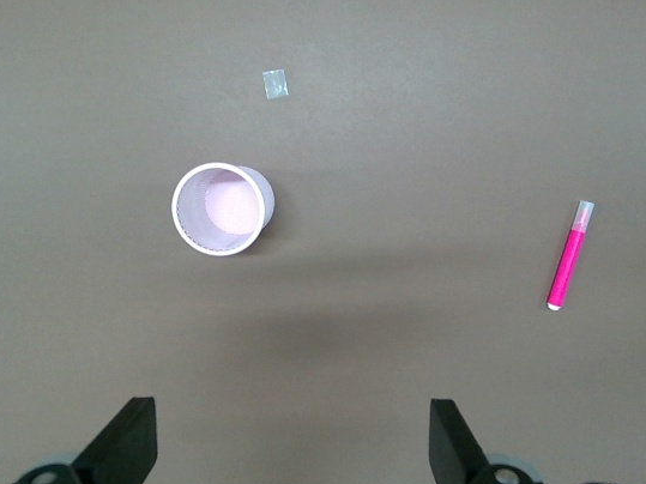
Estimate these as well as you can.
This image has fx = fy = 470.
Work out how far the surface at 70,253 is from the camera's viewpoint.
around 55.5 cm
How far into the scene is the pink marker at 569,255, counting from the camera?
around 53.5 cm
What's the depth to the pale pink cup at 222,209?
around 53.1 cm
Could you estimate how far the surface at 219,180 is from the camera?
around 51.7 cm
I need to know: is the surface at 480,455 nearer the camera than the surface at 482,49 is? True or false?
true
How far off is the small tape scrap at 276,85 from whoever took this picture?
around 50.9 cm
Compute the depth of the surface at 532,345 in camera coordinates.
around 56.7 cm
Please report the distance between the lens and the surface at 315,228.
around 54.2 cm
